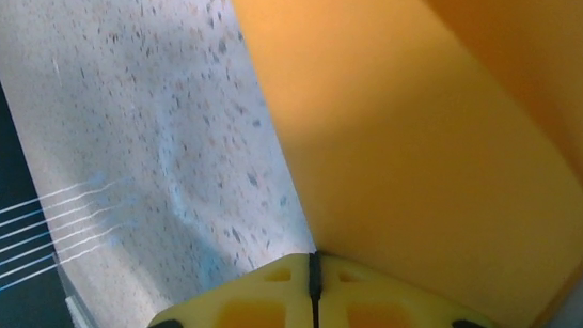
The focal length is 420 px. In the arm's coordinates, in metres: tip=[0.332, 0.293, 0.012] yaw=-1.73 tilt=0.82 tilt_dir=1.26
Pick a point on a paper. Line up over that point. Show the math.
Paper: at (446, 74)
Spot straight below the gripper: (329, 267)
Offset right in the picture ≈ 0.025 m
Offset up in the picture ≈ 0.050 m
Picture right, in the arm's axes = (cos(yaw), sin(yaw)) = (cos(-1.73), sin(-1.73)) = (-0.159, -0.987)
Picture up, in the arm's axes = (-sin(yaw), cos(yaw)) = (0.987, -0.159)
Move = offset right × picture right + offset up × picture up = 0.025 × (-0.159, -0.987) + 0.050 × (0.987, -0.159) = (0.045, -0.033) m
Goal = tip + move = (0.332, 0.293) + (0.045, -0.033) = (0.377, 0.260) m
Distance to move = √(0.045² + (-0.033)²) = 0.056 m
Lined up before the move (within 0.02 m)? 0.056 ≥ 0.02, so no
